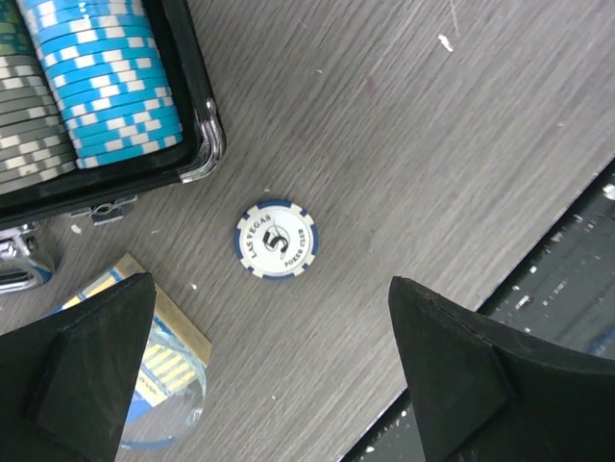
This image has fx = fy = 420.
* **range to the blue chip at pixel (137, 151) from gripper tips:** 6.4 cm
